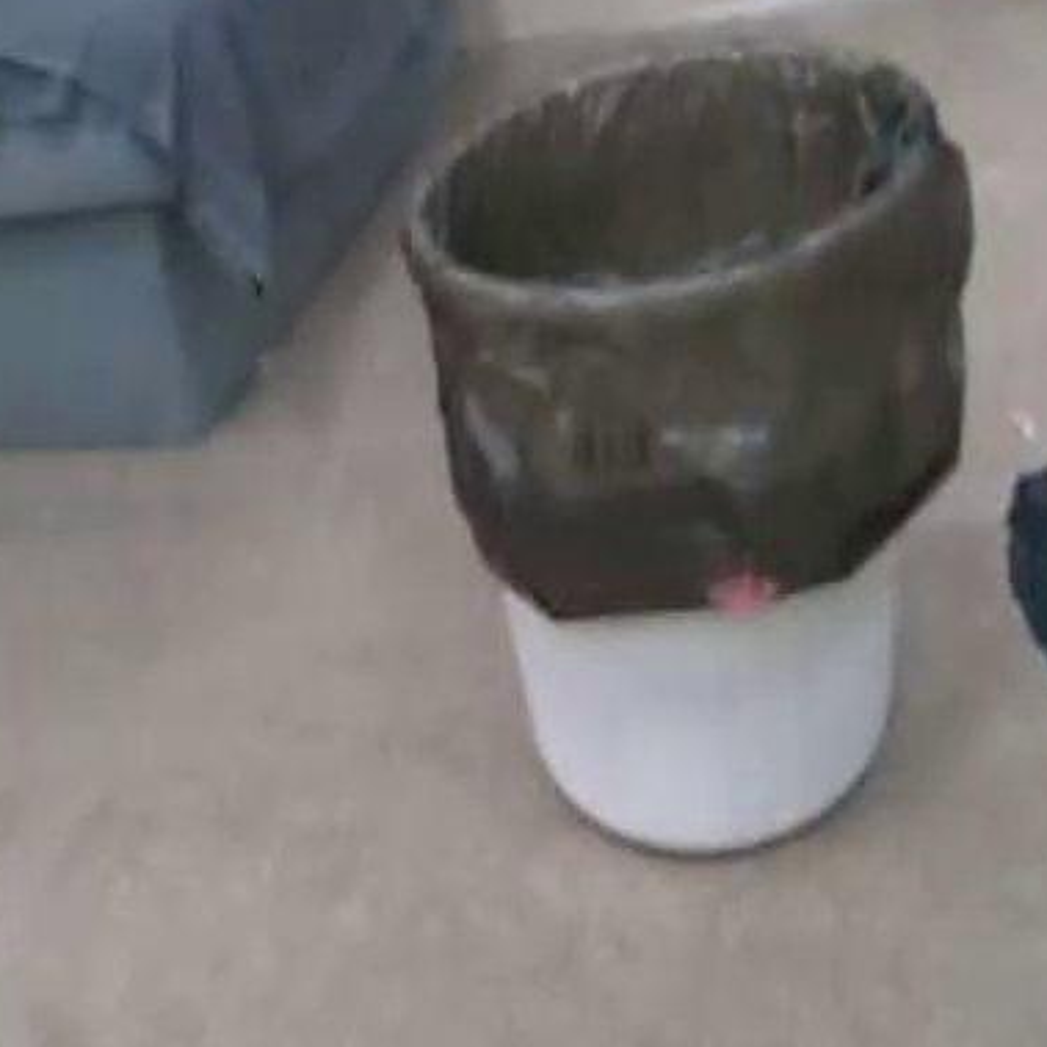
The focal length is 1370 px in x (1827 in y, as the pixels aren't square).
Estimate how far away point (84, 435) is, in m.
1.234
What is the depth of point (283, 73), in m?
1.197
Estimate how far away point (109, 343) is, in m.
1.173
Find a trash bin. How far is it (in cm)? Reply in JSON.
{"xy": [716, 352], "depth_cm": 56.5}
